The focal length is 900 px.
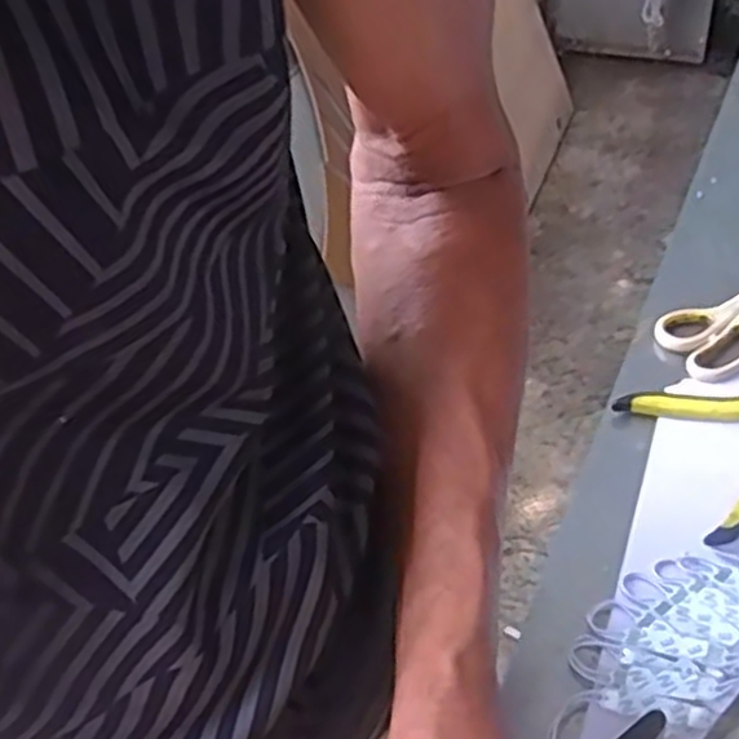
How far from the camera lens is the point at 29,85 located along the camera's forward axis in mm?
180

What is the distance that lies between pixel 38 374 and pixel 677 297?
23.27 inches

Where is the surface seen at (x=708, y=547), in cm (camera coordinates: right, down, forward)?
(21.1, 11.0, 52.4)

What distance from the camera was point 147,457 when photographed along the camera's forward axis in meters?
0.259

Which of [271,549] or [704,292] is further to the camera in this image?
[704,292]

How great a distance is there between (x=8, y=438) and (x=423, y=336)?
0.182m

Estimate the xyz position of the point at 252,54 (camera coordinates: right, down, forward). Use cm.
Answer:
(-2.5, -6.9, 21.9)

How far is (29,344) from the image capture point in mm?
211

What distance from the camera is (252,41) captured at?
0.217m

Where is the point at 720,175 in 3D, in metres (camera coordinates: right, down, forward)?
(0.338, -0.186, 0.848)

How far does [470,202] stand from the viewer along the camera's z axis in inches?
14.72

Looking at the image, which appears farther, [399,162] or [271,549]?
[399,162]

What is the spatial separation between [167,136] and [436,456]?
0.174 m

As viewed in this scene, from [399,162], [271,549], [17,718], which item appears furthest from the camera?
[399,162]

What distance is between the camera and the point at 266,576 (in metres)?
0.287

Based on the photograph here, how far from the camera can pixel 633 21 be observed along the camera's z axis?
2703 mm

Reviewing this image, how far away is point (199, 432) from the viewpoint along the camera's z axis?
26.7cm

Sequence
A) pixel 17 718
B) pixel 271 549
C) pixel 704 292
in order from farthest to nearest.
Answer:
pixel 704 292, pixel 271 549, pixel 17 718

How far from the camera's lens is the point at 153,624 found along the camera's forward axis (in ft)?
0.862

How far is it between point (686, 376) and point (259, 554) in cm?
46.1

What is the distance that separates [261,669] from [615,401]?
0.413m

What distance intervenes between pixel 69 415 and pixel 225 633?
3.37 inches

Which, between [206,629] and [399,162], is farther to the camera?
[399,162]
